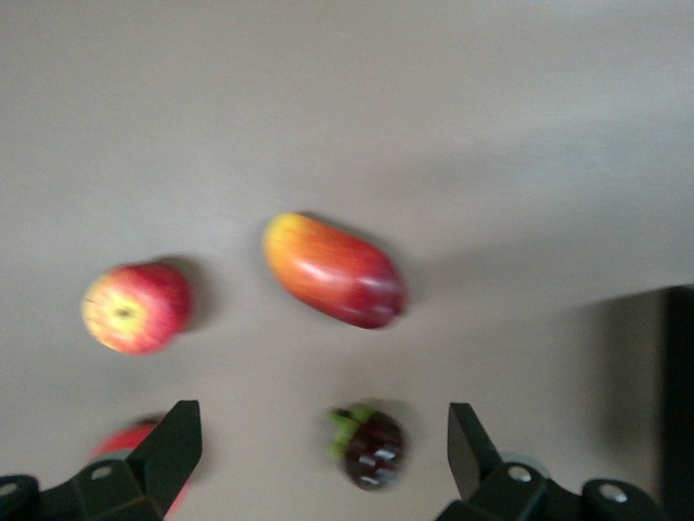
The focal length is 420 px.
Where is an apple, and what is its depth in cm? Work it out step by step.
Position in the image: (138, 304)
Edges: (132, 263), (141, 354)
Span in the image = √((141 - 132)² + (354 - 263)²) = 91 px
True span ≈ 6.8 cm
Distance = focal length · true span / span in the image = 420 · 6.8 / 91 = 31.4 cm
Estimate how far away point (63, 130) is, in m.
0.344
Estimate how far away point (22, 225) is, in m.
0.354
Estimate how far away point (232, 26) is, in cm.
33.3
